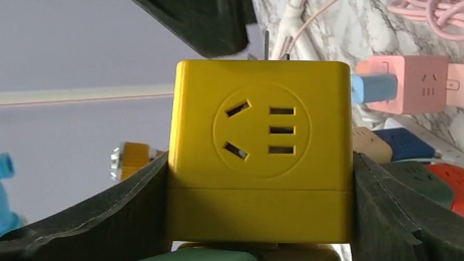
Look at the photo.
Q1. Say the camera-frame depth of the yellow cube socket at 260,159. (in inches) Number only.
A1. 5

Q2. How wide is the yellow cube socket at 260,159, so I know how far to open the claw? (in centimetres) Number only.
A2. 6

